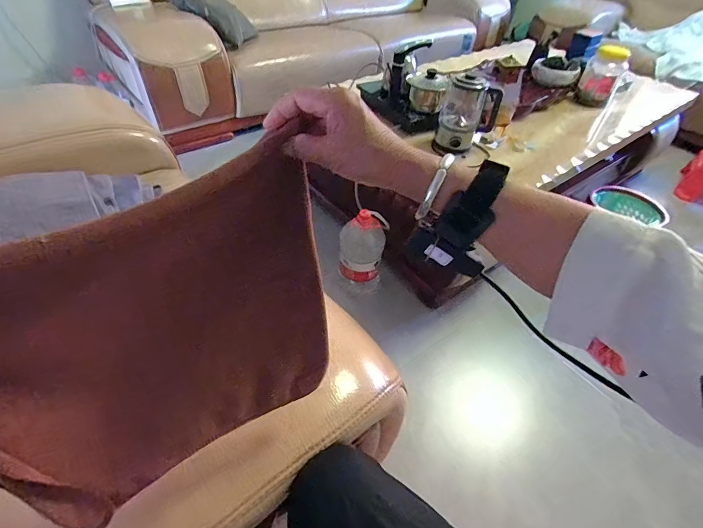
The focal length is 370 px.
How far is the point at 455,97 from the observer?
1306 millimetres

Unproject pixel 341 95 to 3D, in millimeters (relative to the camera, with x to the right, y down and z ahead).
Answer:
(-8, -133, 294)

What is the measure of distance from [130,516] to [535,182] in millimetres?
1411

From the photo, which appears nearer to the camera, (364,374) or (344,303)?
(364,374)

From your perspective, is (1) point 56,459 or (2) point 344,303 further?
(2) point 344,303

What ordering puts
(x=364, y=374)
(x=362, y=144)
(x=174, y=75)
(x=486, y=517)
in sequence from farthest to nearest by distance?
(x=174, y=75) → (x=486, y=517) → (x=364, y=374) → (x=362, y=144)

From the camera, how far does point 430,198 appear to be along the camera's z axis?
11.81 inches

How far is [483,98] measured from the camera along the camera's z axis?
1.237 metres

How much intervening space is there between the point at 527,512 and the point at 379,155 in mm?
1153

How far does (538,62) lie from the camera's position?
6.327 feet

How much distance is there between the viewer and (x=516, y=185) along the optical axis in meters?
1.442

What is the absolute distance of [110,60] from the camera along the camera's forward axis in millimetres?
2228

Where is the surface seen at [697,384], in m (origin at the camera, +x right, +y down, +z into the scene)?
(0.190, 0.066, 0.205)

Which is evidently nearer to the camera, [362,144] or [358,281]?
[362,144]

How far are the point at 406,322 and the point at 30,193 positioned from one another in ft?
3.703

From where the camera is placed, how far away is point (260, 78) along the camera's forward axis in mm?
2174

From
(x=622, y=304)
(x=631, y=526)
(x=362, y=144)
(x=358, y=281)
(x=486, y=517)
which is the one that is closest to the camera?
(x=622, y=304)

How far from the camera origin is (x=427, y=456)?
1.159 m

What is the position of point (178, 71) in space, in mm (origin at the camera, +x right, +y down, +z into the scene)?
(-857, -954, 1849)

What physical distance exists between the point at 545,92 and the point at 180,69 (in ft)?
6.047

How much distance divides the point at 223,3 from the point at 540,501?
257.1 cm

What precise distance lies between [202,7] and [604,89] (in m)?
2.120

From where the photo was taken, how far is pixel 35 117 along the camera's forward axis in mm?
1466
